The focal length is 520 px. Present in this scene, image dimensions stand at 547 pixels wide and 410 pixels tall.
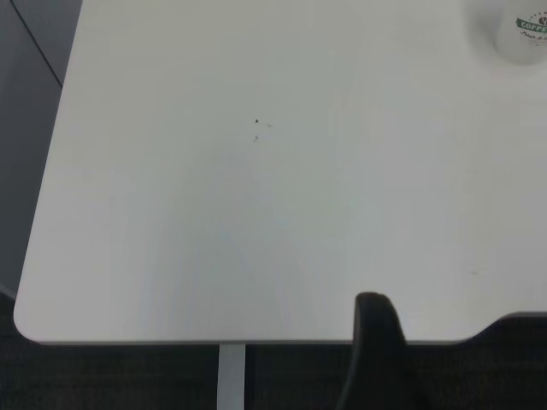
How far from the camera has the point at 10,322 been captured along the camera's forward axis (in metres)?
1.37

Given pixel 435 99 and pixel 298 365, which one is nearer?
pixel 435 99

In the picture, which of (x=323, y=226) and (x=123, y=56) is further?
(x=123, y=56)

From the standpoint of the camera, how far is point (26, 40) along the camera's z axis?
1.00 meters

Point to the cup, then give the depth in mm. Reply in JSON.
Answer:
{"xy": [523, 35], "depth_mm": 557}

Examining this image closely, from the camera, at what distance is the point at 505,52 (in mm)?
586

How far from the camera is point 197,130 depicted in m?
0.56

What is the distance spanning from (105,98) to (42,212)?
0.15m

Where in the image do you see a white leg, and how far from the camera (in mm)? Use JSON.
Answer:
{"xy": [231, 376], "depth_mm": 1267}

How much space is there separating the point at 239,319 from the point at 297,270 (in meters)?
0.07

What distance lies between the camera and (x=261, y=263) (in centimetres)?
49.2

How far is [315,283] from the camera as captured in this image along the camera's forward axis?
0.48m

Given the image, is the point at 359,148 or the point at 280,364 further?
the point at 280,364

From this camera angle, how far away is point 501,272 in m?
0.48

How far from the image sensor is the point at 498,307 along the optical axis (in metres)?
0.47

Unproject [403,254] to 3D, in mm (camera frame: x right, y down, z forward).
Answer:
(116, 41, 490)

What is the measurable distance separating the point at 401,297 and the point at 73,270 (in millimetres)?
306

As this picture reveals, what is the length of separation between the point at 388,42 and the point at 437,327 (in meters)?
0.33

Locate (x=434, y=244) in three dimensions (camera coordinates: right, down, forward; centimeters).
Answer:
(14.6, 3.2, 49.4)
